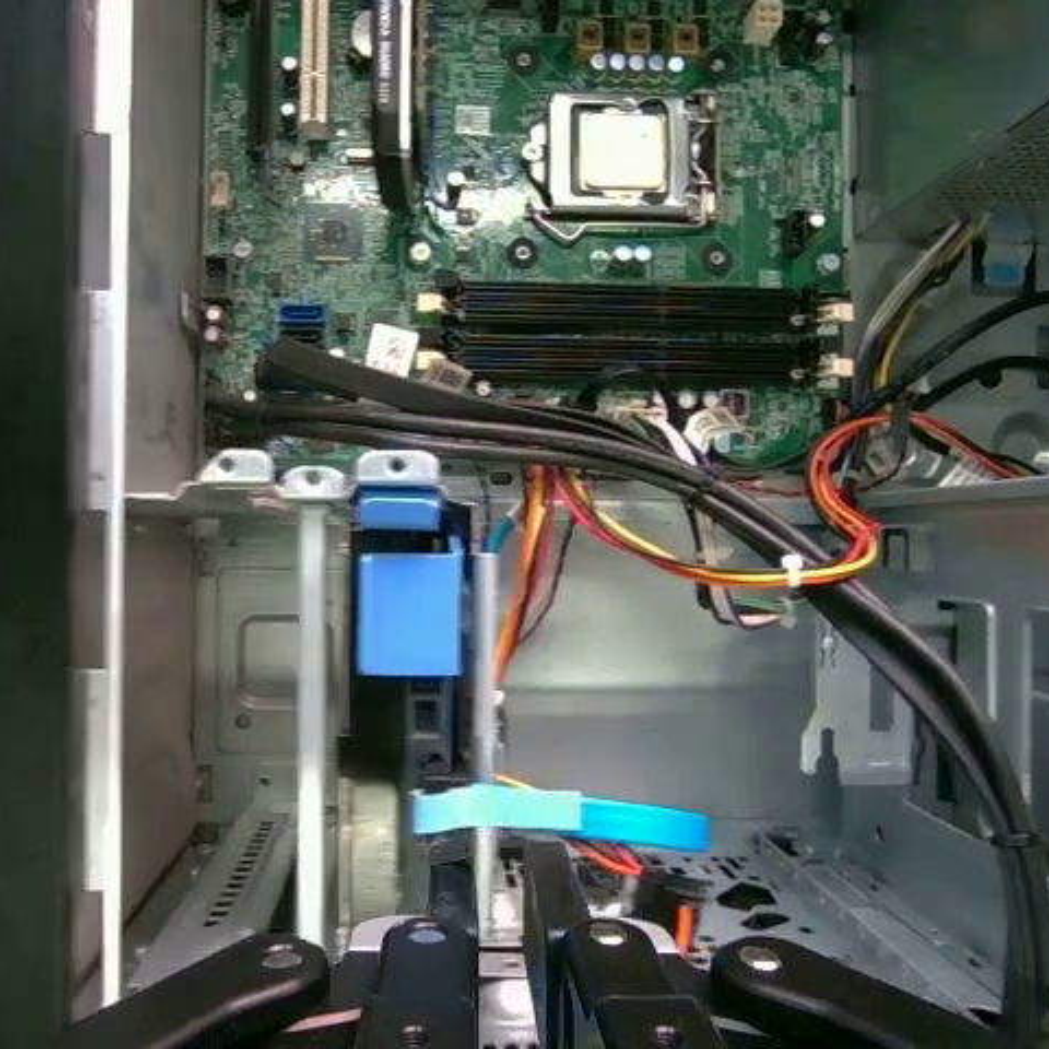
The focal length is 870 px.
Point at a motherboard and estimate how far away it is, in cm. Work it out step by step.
Location: (514, 197)
Endpoints: (204, 232), (842, 232)
Span in the image = 842 - 204 = 638 px
Actual span ≈ 24.5 cm
Distance = focal length × actual span / span in the image = 870 × 24.5 / 638 = 33.4 cm
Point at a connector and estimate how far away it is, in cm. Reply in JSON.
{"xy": [765, 33], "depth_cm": 32.8}
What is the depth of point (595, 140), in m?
0.325
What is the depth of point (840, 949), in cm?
25.6
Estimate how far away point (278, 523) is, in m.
0.335
